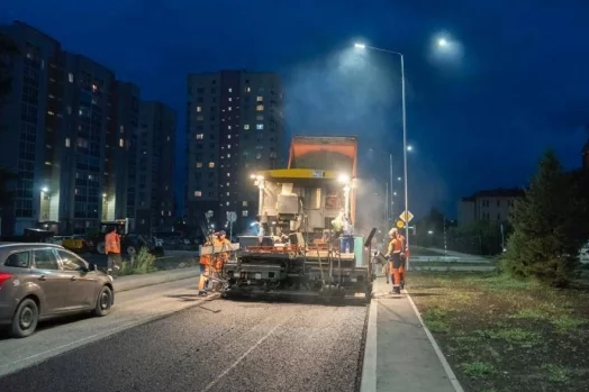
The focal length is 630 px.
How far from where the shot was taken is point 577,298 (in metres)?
17.5

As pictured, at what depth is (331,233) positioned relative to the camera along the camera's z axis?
16901 mm

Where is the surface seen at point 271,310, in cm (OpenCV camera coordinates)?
(-52, 261, 1457)

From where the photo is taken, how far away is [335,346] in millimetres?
10300

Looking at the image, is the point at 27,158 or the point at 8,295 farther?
the point at 27,158

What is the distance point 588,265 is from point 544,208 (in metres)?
13.1

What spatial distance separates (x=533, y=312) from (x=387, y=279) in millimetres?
8899

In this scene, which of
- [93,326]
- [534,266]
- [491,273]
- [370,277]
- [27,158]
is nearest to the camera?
[93,326]

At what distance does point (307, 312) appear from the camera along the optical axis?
14.4m

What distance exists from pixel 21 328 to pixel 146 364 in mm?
3236

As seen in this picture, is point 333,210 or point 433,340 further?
point 333,210

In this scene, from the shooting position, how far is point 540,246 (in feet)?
67.6

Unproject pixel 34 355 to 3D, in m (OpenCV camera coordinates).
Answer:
(-3.70, 2.27, 9.17)

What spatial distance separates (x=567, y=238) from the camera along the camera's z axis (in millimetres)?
20197

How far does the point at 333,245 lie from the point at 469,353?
6961 mm

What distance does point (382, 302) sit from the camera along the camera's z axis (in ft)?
54.1

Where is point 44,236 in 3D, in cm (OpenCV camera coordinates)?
(-2119, 341, 5407)

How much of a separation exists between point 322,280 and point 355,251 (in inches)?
44.5

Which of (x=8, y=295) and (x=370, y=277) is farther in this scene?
(x=370, y=277)

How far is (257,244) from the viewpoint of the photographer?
16854 mm

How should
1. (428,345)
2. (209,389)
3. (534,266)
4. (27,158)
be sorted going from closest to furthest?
(209,389), (428,345), (534,266), (27,158)

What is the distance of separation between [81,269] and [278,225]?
240 inches

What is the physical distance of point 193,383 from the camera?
7.59m
